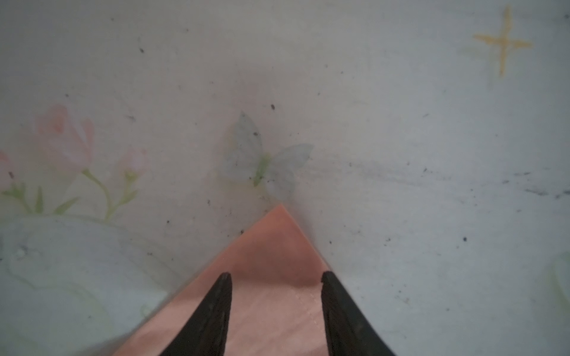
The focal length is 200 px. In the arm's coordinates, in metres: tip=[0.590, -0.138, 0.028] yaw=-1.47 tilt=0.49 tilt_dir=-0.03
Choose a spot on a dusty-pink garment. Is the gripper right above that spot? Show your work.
Dusty-pink garment: at (274, 263)
Going straight down, the gripper lands at: (275, 277)
Offset right in the picture ~ 0.000 m
Offset up in the picture ~ 0.006 m
Picture right, in the arm's axes = (cos(yaw), sin(yaw)) = (cos(-1.47), sin(-1.47)) = (0.101, -0.995)
Picture up, in the arm's axes = (-sin(yaw), cos(yaw)) = (0.995, 0.101)
Move = offset right * picture right + offset up * picture up = 0.000 * (0.101, -0.995) + 0.006 * (0.995, 0.101) = (0.006, 0.001) m
Goal = tip + move = (0.590, -0.138) + (0.006, 0.001) = (0.596, -0.137) m
Length of the move = sqrt(0.006**2 + 0.001**2) = 0.006 m
Lined up (within 0.02 m)? 0.006 < 0.02, so yes
